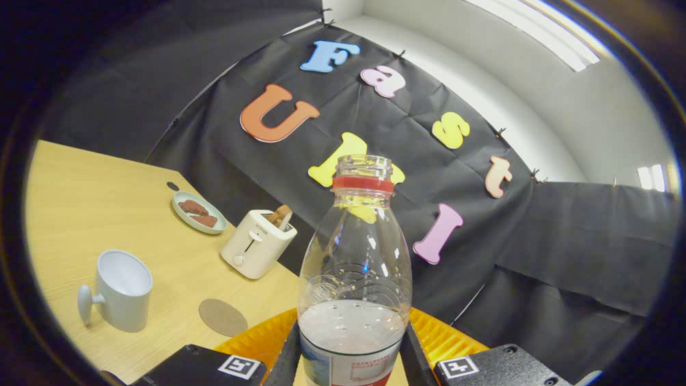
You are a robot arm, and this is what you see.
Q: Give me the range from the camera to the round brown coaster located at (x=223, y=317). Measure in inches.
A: Approximately 11.0 in.
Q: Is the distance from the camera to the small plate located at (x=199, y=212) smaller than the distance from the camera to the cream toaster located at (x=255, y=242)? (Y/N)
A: N.
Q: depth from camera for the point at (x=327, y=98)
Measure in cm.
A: Approximately 98.0 cm.
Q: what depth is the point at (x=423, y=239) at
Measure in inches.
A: Approximately 36.5 in.
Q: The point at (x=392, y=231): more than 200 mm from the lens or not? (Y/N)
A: N.
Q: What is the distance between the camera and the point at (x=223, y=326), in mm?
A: Approximately 259 mm.
